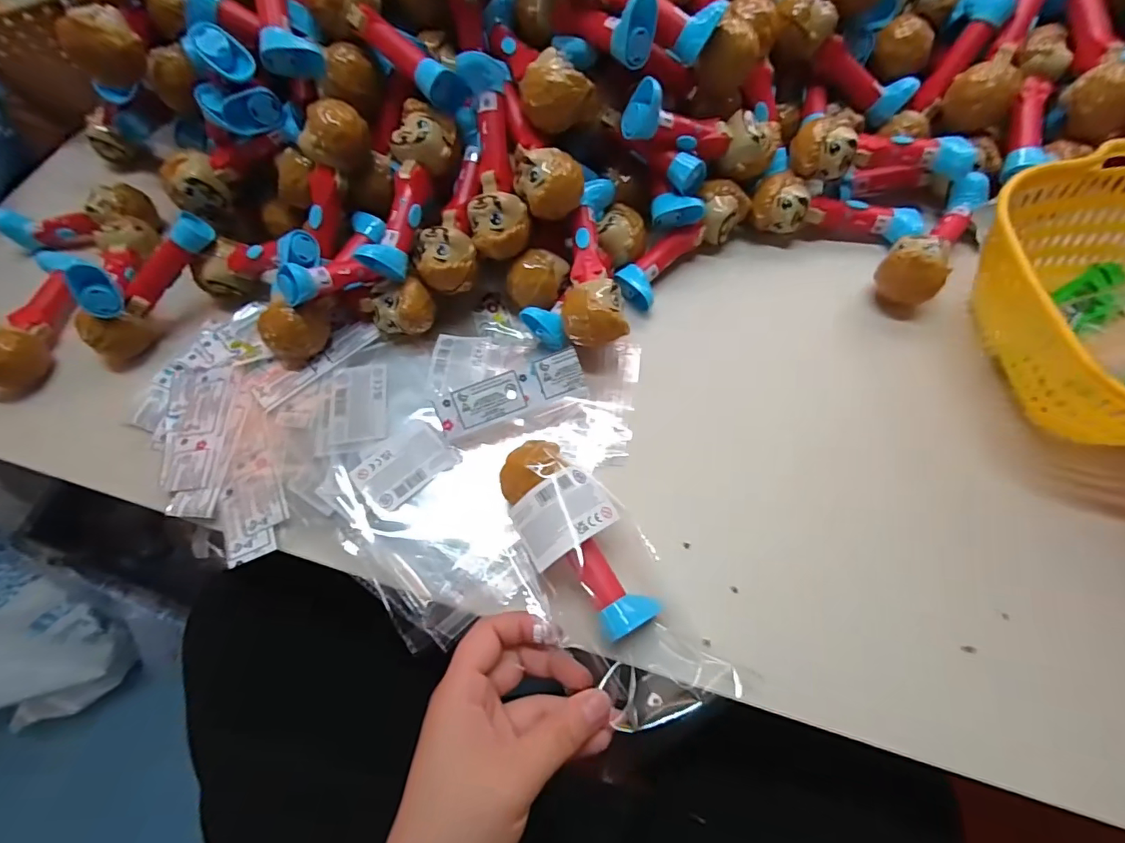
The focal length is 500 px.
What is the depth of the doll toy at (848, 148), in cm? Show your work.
Endpoints: (791, 146), (974, 146)
Real span ≈ 13.8 cm
Apparent span = 974 - 791 = 183 px
Depth = focal length · real span / apparent span = 500 · 13.8 / 183 = 37.7 cm
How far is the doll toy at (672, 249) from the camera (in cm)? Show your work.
Endpoints: (625, 300), (740, 187)
Real span ≈ 12.3 cm
Apparent span = √((740 - 625)² + (300 - 187)²) = 161 px
Depth = focal length · real span / apparent span = 500 · 12.3 / 161 = 38.2 cm
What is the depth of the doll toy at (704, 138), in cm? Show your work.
Endpoints: (623, 110), (772, 160)
Real span ≈ 11.3 cm
Apparent span = √((772 - 623)² + (160 - 110)²) = 157 px
Depth = focal length · real span / apparent span = 500 · 11.3 / 157 = 36.0 cm
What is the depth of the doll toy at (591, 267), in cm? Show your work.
Endpoints: (585, 184), (602, 346)
Real span ≈ 11.9 cm
Apparent span = √((602 - 585)² + (346 - 184)²) = 163 px
Depth = focal length · real span / apparent span = 500 · 11.9 / 163 = 36.5 cm
